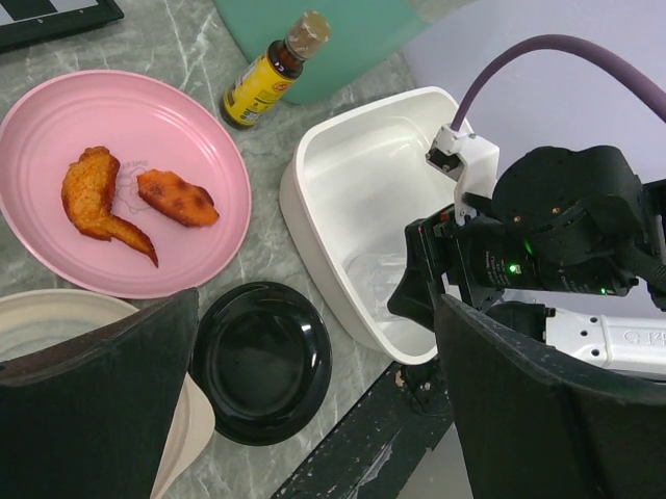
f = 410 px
Report the vector from the camera to the yellow-labelled bottle as three numbers in m, with axes x right, y down, z forward.
(-0.061, -0.156, 0.373)
I need the 3D location of the orange nugget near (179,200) in the camera's coordinate frame (x right, y down, z forward). What is it in m?
(-0.134, -0.046, 0.359)
